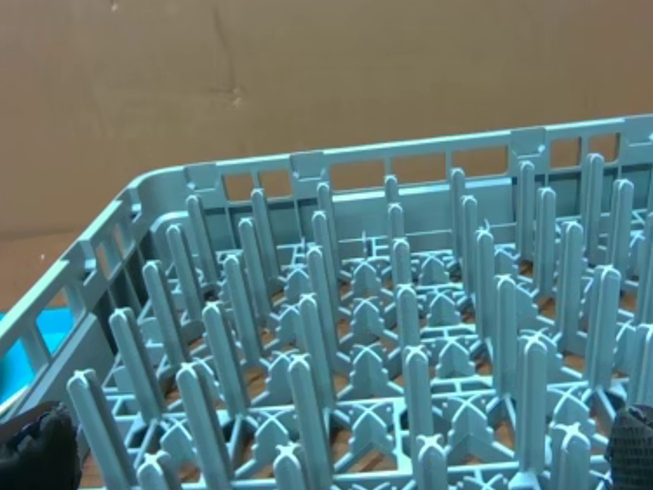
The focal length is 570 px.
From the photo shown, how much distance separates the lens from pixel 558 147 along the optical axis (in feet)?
1.627

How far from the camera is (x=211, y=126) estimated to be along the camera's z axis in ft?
1.968

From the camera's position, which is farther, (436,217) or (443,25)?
(443,25)

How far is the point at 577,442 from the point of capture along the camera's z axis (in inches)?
7.73

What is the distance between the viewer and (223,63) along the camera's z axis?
22.36 inches

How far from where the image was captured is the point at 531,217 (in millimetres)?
467

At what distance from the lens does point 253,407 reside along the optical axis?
35.1 cm

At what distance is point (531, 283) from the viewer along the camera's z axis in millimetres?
439

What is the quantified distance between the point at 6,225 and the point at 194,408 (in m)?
0.528

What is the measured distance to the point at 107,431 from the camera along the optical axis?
10.94 inches

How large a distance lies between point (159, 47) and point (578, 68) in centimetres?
42.0

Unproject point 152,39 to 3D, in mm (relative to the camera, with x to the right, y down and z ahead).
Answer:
(-174, -206, 562)

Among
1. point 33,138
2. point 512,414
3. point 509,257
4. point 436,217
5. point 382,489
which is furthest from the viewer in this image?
point 33,138

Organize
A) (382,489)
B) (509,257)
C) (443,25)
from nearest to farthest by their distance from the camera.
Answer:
1. (382,489)
2. (509,257)
3. (443,25)

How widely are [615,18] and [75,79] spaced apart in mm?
543

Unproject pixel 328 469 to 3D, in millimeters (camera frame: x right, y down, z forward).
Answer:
(1, 110, 279)

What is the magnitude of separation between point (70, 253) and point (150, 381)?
0.335ft

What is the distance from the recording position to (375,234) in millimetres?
503

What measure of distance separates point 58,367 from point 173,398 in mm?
78

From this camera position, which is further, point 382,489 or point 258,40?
point 258,40

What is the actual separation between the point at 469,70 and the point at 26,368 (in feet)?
1.545

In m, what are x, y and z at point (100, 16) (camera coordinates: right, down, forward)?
(-0.224, -0.226, 0.555)

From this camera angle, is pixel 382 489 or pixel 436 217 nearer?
pixel 382 489
